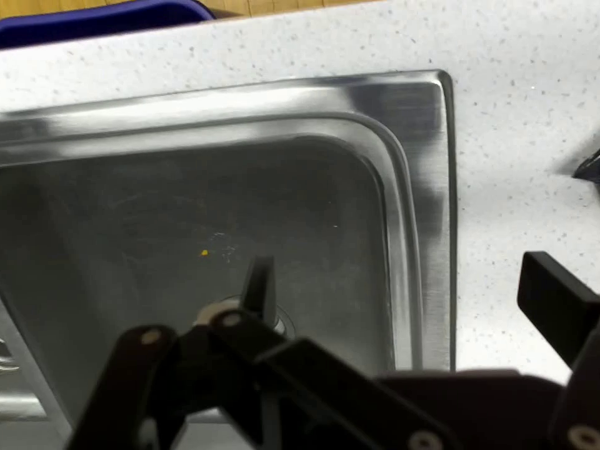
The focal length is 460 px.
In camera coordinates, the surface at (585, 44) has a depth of 0.26 metres.
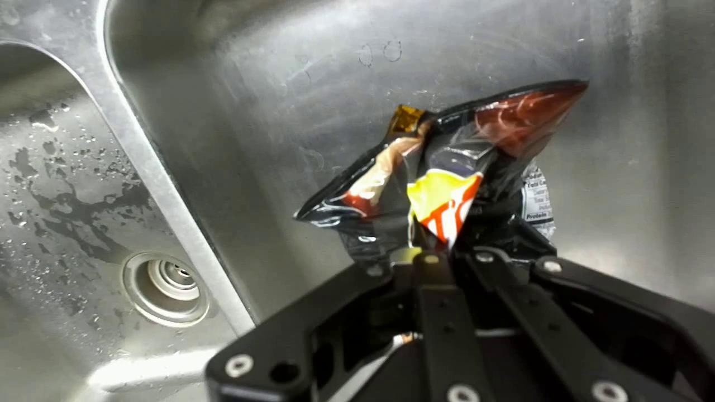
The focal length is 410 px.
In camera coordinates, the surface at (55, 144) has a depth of 0.43 metres.
